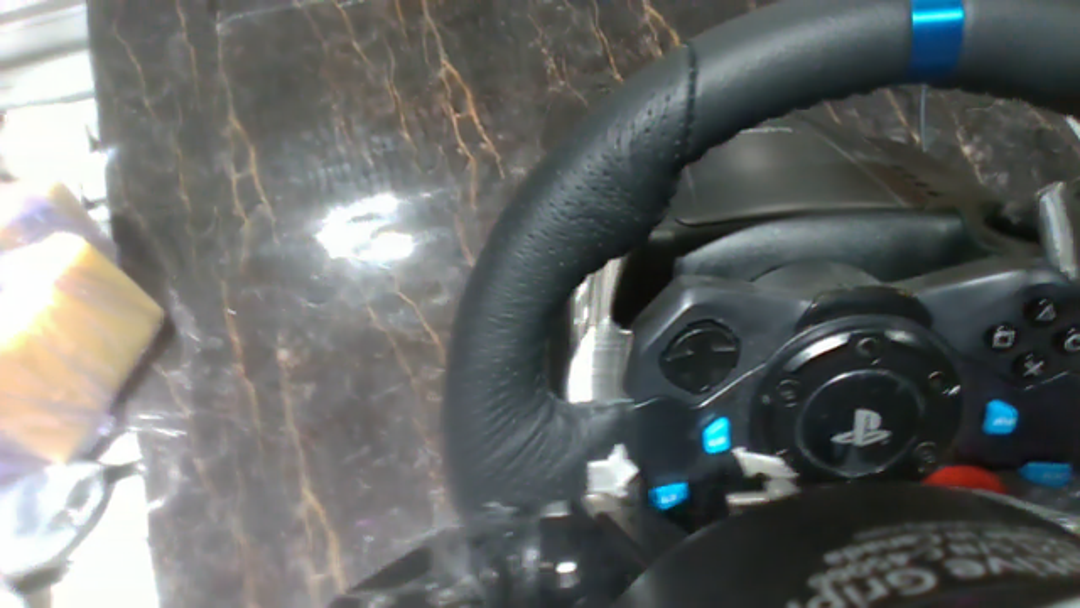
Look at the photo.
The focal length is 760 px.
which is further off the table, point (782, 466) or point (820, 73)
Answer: point (820, 73)
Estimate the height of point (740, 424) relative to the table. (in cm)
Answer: 16.2 centimeters
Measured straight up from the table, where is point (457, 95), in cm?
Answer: 0.0 centimeters
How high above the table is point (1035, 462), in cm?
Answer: 14.9 centimeters
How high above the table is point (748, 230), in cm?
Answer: 15.4 centimeters
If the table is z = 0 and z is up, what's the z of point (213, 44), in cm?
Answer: 0.0 centimeters
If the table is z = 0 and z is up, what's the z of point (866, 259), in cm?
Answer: 14.5 centimeters
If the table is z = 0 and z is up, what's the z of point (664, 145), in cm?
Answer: 25.1 centimeters
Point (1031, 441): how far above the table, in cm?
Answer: 15.5 centimeters
